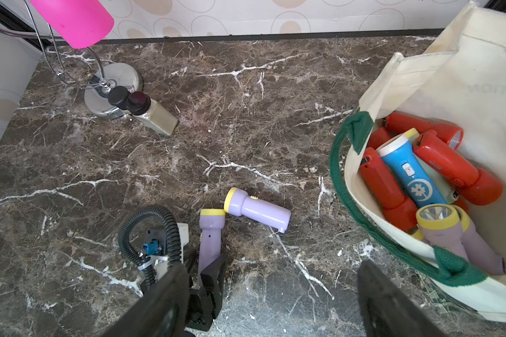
Question: To push the lilac flashlight at (242, 204) away from the blue flashlight at (396, 154), should I put my hand on the left or right side of the lilac flashlight at (242, 204), as seen from the camera?
Answer: Right.

Question: If you ran a tape measure from the lens to each object, which of the green handle or the blue flashlight at (396, 154) would give the smaller reading?
Answer: The green handle.

Question: In the camera image, which one lacks the other on its left side: the lilac flashlight at (242, 204) or the green handle?
Answer: The lilac flashlight.

Question: Plotting raw top-origin pixel (x, y) centers on a standard y-up chart, which point sits nearer the chart's top, the green handle or the blue flashlight at (396, 154)?
Answer: The green handle.

Question: If the right half of the photo were blacked out, could you still see the blue flashlight at (396, 154)?
Answer: No.

Question: After mirroring the image top-to-bottom, which would appear higher, the green handle or the blue flashlight at (396, 154)?
Answer: The green handle.

